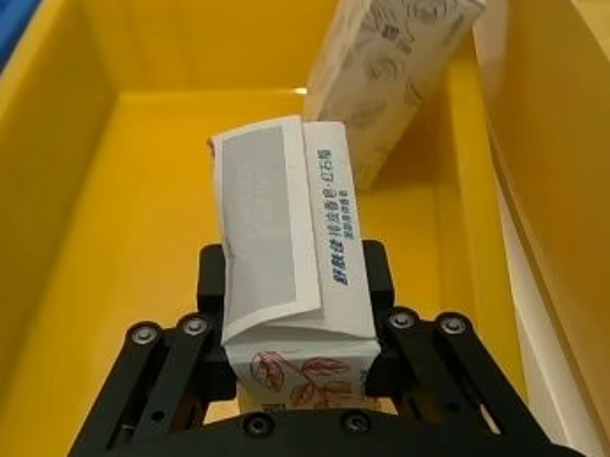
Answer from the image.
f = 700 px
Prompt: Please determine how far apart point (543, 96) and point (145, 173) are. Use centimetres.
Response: 17 cm

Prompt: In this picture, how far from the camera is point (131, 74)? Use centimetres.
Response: 32 cm

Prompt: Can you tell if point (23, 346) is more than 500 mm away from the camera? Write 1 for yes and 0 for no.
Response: 0

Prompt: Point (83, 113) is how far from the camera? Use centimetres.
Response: 30 cm

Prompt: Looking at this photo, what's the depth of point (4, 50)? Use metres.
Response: 0.26 m

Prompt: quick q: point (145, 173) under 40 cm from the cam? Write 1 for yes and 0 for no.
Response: 1

